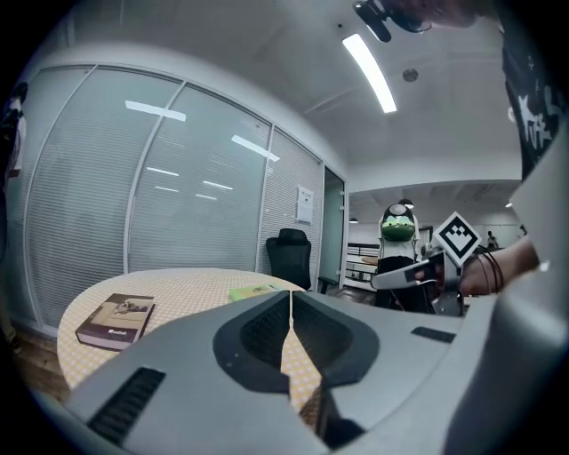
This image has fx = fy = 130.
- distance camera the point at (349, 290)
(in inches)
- approx. 97.4 in
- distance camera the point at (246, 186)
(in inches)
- approx. 48.5 in
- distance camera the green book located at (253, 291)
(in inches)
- approx. 21.0 in
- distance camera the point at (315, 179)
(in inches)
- approx. 77.6 in
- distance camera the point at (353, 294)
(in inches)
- approx. 88.5 in
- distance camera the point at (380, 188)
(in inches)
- approx. 90.0 in
